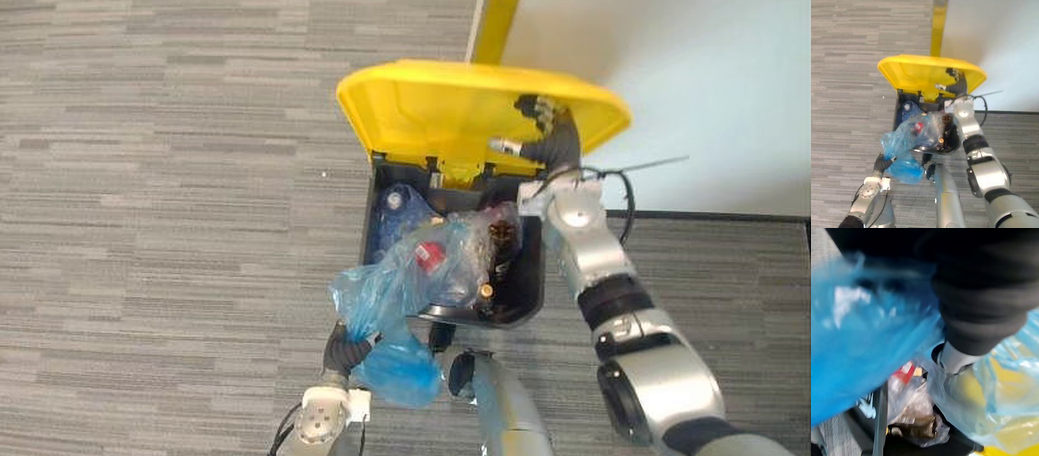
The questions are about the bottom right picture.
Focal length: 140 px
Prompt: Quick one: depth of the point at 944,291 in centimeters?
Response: 6.3 centimetres

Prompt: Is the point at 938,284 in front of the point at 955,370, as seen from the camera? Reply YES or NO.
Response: YES

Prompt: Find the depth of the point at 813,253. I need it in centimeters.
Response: 45.7 centimetres

